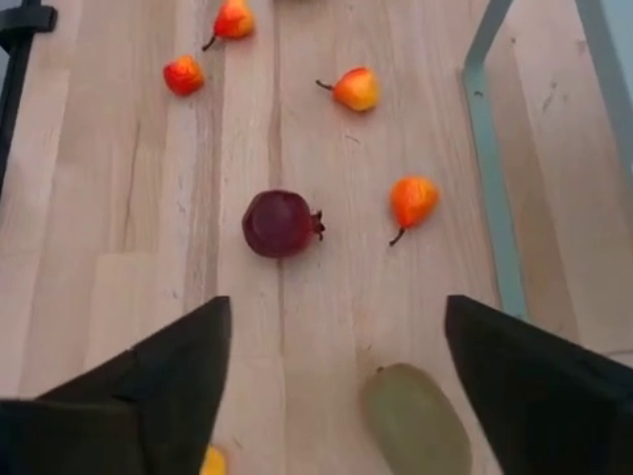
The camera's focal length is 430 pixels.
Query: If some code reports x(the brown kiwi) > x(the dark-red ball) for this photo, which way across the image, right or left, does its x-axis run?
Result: right
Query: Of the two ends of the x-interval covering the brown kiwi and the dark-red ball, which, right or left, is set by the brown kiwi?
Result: right
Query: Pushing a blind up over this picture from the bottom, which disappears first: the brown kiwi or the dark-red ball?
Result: the brown kiwi
